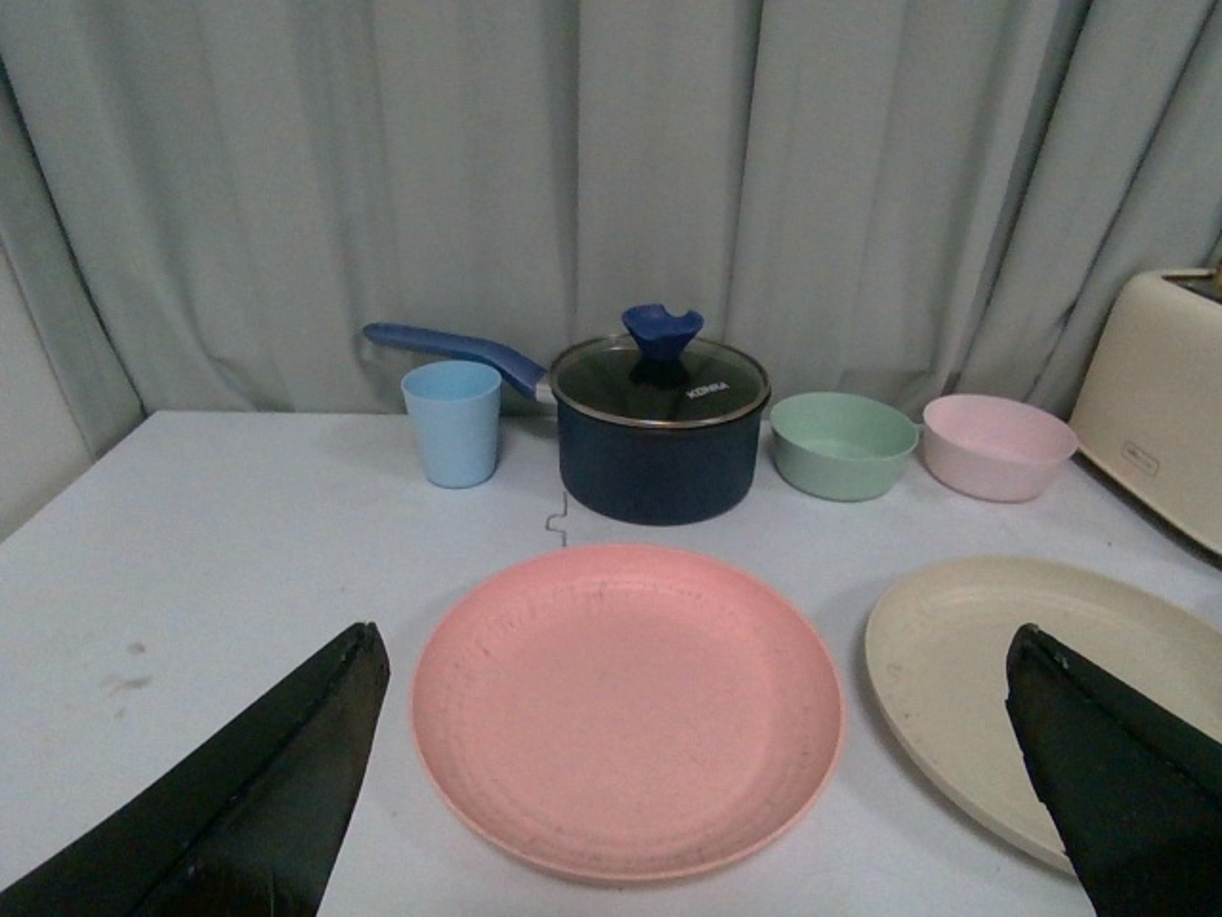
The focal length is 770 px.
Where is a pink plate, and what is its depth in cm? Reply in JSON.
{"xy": [631, 707], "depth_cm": 42.1}
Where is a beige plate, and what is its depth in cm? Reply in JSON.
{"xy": [940, 631], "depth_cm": 46.5}
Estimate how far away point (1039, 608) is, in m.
0.483
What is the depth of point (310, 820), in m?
0.081
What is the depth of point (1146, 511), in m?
0.613
